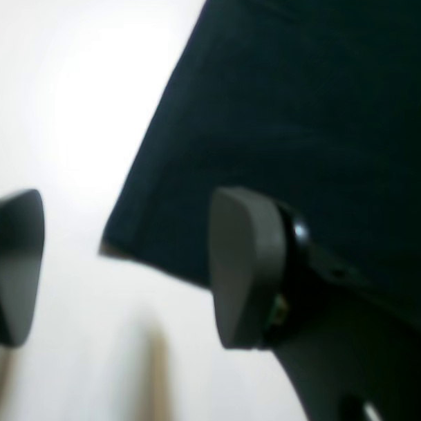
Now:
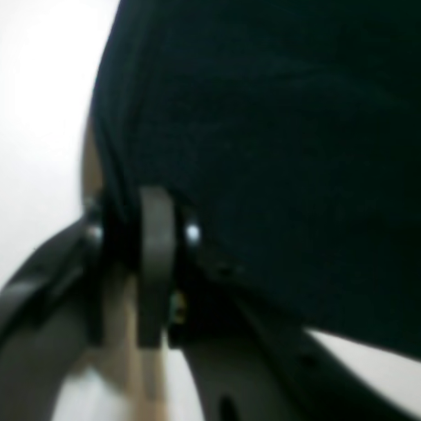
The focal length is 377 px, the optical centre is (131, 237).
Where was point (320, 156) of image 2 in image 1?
[316, 194]
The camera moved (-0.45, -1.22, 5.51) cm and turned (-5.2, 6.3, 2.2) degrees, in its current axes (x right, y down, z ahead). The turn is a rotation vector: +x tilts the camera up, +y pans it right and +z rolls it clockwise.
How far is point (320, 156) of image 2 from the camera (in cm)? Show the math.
Same point in image 1: (316, 194)
Lens distortion: small
Without the rotation = (316, 194) rotated by (5.2, -6.3, -2.2) degrees = (267, 156)
Shift in x = 267 - 320 = -53 px
Pixels from centre = 267 - 131 = 136 px
Depth = (focal length · move right - pixels from centre · move ahead) / shift = (377 · (-0.45) - 136 · 5.51) / (-53) = (-169.65 - 749.36) / (-53) = -919.01 / (-53) = 17.3 cm
